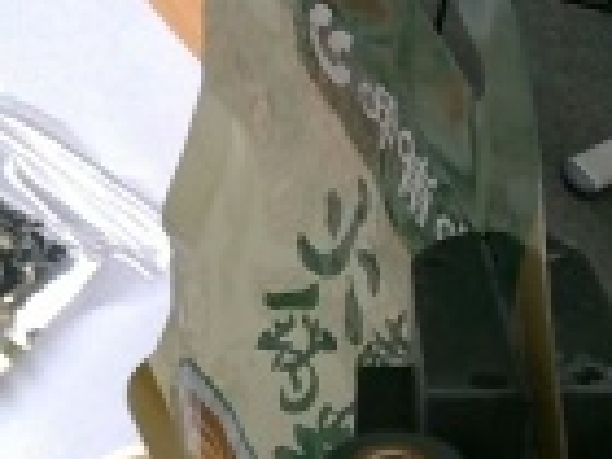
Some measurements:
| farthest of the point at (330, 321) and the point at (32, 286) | the point at (32, 286) |
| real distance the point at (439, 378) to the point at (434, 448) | 0.8 cm |
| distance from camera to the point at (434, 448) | 7.2 cm |
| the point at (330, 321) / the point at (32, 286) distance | 23.8 cm |
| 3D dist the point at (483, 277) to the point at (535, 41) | 168.2 cm |
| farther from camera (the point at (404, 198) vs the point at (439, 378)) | the point at (404, 198) |
